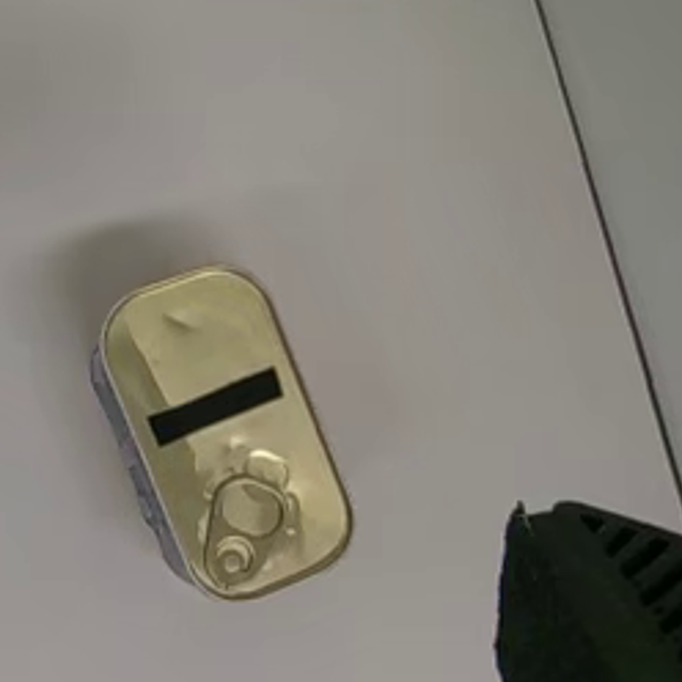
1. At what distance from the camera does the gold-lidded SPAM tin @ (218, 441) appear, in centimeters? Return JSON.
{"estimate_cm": 33.0}
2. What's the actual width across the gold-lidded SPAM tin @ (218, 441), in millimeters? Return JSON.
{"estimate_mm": 60}
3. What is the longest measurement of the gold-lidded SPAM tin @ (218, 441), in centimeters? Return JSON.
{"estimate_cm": 10.1}
